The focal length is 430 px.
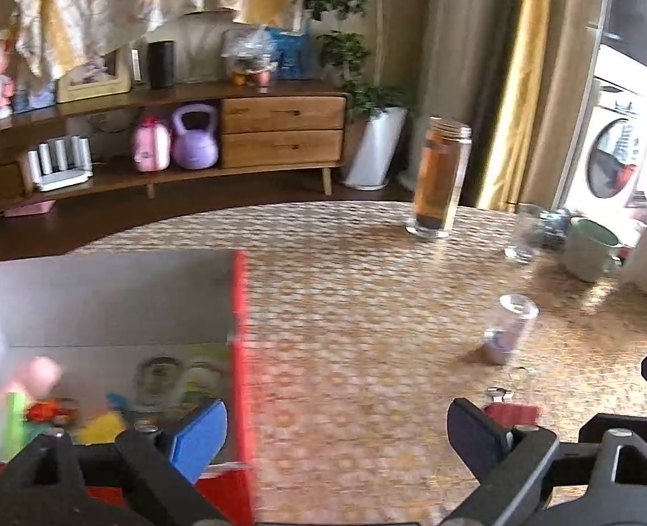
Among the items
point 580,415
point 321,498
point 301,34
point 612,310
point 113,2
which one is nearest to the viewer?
point 321,498

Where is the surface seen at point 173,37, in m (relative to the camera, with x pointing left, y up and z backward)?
(0.657, 0.999, -1.607)

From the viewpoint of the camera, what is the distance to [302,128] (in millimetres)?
1690

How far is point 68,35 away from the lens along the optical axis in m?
1.342

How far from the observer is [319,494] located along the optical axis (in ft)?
0.927

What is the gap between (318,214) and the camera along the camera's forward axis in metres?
0.670

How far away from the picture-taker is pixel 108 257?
346mm

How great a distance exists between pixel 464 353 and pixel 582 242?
0.293 m

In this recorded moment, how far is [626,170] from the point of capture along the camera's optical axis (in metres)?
1.984

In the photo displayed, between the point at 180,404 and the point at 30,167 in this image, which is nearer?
the point at 180,404

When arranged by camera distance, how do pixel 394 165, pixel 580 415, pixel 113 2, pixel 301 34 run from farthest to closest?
1. pixel 394 165
2. pixel 301 34
3. pixel 113 2
4. pixel 580 415

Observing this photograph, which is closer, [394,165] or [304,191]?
[304,191]

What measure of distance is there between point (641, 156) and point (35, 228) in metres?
3.203

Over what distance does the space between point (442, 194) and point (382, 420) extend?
0.364 m

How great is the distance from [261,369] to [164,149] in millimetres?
1436

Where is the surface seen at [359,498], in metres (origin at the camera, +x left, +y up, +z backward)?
(-0.026, -0.173, -0.281)

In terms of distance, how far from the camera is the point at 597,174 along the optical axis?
187.7 centimetres

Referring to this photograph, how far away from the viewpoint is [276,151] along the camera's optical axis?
5.603 feet

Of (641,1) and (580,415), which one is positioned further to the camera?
(641,1)

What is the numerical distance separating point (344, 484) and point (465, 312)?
27.0cm

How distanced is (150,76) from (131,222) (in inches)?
24.87

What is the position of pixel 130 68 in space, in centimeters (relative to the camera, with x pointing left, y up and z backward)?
(83.1, 85.2, -157.5)

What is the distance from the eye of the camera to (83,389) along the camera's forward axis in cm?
34.0
